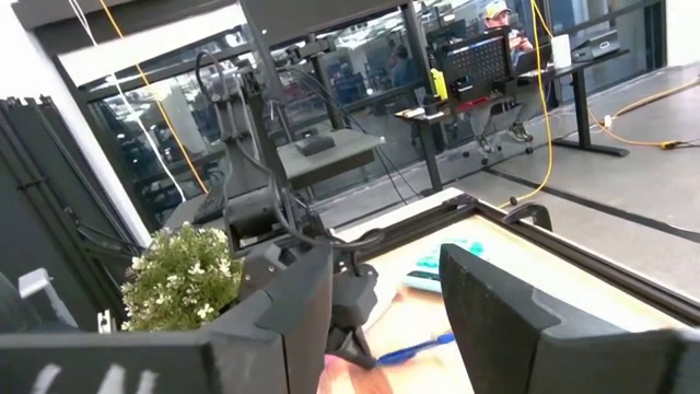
In the wrist camera image, what side-to-side and up-down translation aligns the tool tip with the blue pen at 397,357 (centimetres)? No need to be exact.

right: 4 centimetres; down: 30 centimetres

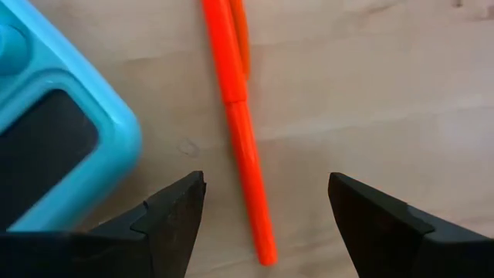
In the wrist camera image, what side-to-side and up-down translation aligns the tool tip with the thin orange-red pen at 227,27 (centimetres)? No need to be exact.

left: 2 centimetres; up: 6 centimetres

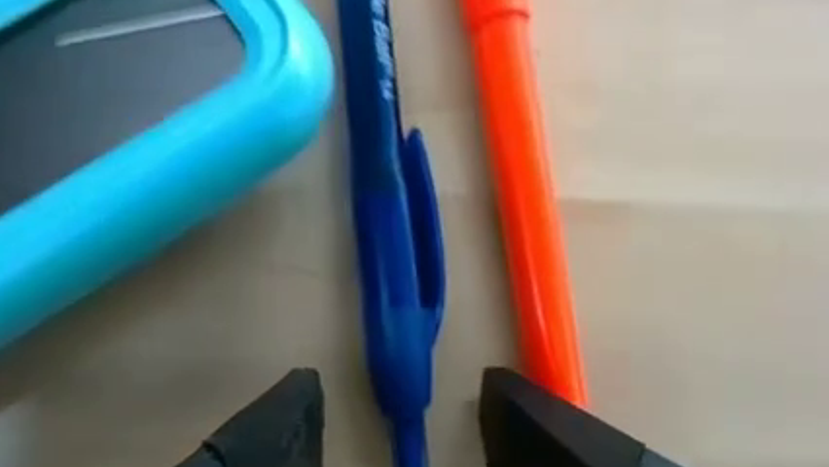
In the wrist camera image, what side-to-side and up-down translation aligns the tool tip with the orange pen at 499,63 (centimetres)? No need to be exact.

right: 2 centimetres; up: 5 centimetres

